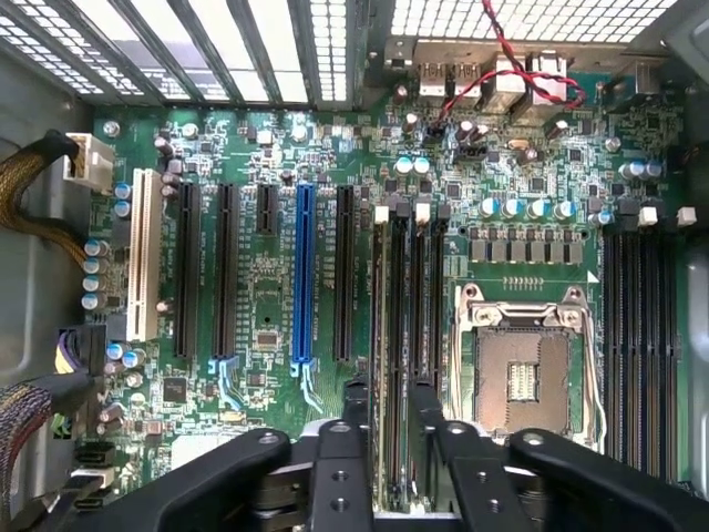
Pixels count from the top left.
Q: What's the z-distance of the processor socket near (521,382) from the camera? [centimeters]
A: 22.8 cm.
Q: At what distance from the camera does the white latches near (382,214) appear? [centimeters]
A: 21.2 cm.
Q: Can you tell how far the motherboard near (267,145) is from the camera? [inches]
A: 9.2 in.
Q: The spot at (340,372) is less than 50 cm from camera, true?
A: Yep.
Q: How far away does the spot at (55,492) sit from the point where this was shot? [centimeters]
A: 21.7 cm.
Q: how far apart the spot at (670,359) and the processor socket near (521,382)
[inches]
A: 3.2 in.
